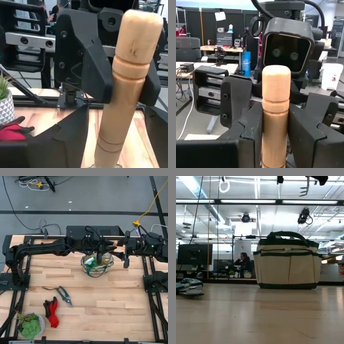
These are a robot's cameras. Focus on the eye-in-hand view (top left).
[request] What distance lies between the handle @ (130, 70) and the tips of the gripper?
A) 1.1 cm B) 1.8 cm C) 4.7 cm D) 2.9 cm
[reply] C) 4.7 cm
